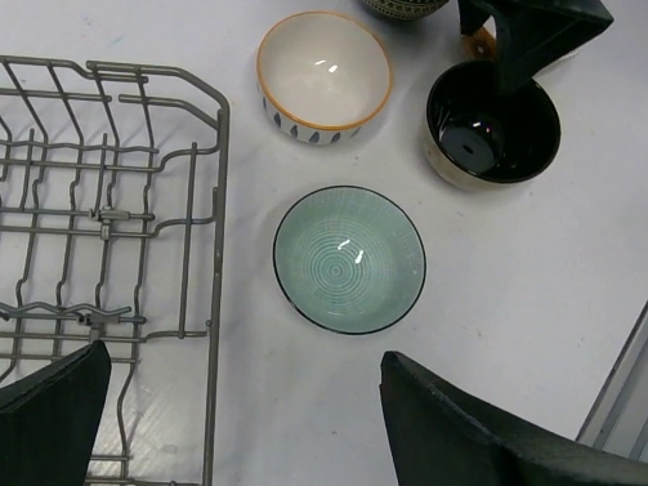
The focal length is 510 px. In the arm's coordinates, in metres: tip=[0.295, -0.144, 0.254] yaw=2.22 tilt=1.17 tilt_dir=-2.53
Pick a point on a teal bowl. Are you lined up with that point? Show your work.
Teal bowl: at (349, 259)
Spot straight below the gripper: (227, 415)
Offset right in the picture ~ 0.093 m
Offset up in the picture ~ 0.123 m
Picture right, in the arm's axes = (cos(yaw), sin(yaw)) = (cos(2.22), sin(2.22)) = (-0.605, 0.797)
Picture up, in the arm's axes = (-sin(yaw), cos(yaw)) = (-0.797, -0.605)
Move = offset right * picture right + offset up * picture up = 0.093 * (-0.605, 0.797) + 0.123 * (-0.797, -0.605) = (-0.154, 0.000) m
Target = tip + move = (0.295, -0.144) + (-0.154, 0.000) = (0.141, -0.144) m
Length of the move = sqrt((-0.154)**2 + 0.000**2) = 0.154 m
Lined up (within 0.02 m)? 0.154 >= 0.02, so no
